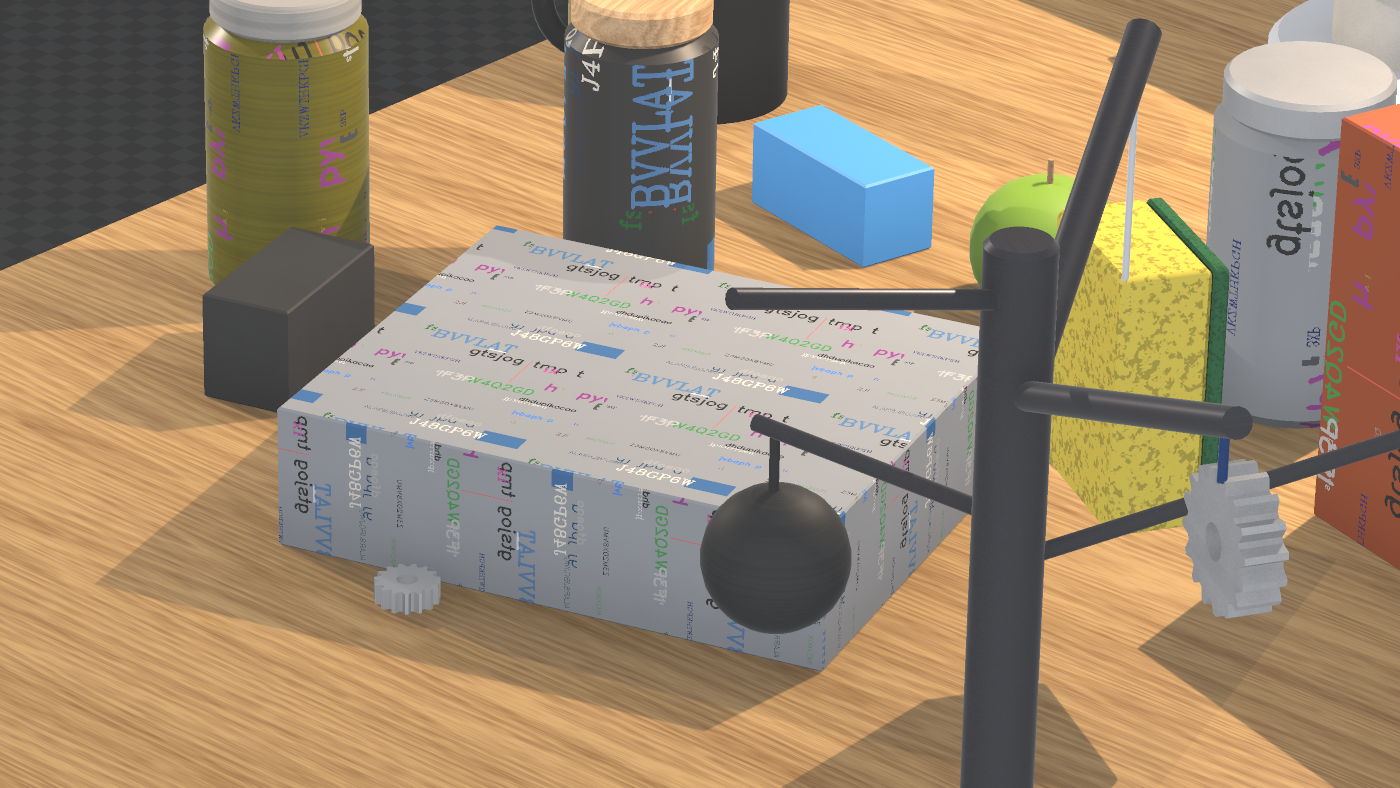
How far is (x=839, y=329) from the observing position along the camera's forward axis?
224.3 centimetres

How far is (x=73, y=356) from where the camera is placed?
2.340 meters

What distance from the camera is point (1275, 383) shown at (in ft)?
7.509

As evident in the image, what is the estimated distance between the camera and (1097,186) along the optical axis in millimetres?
1947

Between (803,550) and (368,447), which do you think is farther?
(368,447)

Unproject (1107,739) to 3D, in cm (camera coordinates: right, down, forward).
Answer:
(14.2, 12.0, 208.2)

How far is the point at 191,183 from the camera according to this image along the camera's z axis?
4.188 metres

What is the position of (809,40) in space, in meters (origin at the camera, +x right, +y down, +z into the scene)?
(0.048, -0.156, 2.638)

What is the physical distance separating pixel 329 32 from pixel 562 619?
0.979 ft

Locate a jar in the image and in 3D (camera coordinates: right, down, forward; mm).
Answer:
(641, 128), at (-23, -104, 2349)

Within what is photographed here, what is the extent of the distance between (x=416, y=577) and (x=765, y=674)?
13.7 cm

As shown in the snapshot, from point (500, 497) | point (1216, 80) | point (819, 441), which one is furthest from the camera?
point (1216, 80)

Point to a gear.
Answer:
(407,589)

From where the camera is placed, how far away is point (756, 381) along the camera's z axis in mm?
2202

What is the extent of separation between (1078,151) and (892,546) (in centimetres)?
41.4

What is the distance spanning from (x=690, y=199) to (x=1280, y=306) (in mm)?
248

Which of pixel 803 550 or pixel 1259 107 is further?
pixel 1259 107

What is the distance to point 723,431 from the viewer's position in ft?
7.103

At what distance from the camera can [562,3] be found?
4.494 metres
